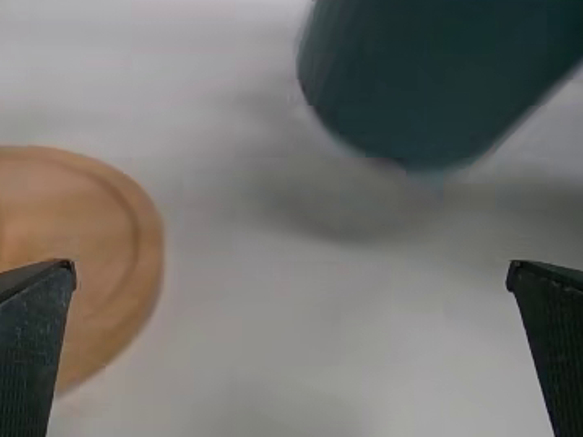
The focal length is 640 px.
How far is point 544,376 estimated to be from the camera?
93mm

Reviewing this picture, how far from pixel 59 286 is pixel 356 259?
15.5 centimetres

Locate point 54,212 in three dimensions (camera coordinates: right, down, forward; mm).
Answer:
(-84, -2, 220)

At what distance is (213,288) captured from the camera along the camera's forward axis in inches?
8.63

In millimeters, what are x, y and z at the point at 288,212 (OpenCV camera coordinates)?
(-2, -2, 254)

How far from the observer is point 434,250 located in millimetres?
244

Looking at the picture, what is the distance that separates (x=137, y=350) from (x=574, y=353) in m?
0.140

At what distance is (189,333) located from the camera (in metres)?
0.202

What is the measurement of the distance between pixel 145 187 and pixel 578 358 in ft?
0.661

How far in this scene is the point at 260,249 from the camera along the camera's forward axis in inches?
9.30

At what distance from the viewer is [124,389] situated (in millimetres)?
182

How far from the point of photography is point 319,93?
0.193m

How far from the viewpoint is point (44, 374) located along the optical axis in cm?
8.4

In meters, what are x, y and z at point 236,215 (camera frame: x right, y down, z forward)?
(-0.022, -0.001, 0.251)

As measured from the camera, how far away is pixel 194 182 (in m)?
0.264

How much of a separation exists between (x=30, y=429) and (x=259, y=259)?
157mm
